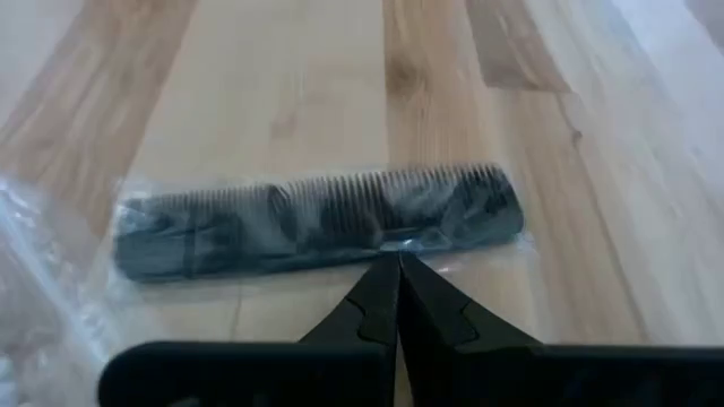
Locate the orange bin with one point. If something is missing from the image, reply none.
none
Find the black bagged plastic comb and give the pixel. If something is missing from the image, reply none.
(x=318, y=222)
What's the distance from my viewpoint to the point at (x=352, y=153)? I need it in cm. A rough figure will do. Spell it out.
Thirteen centimetres.
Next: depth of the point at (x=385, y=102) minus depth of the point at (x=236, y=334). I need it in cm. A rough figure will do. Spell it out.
Five centimetres.
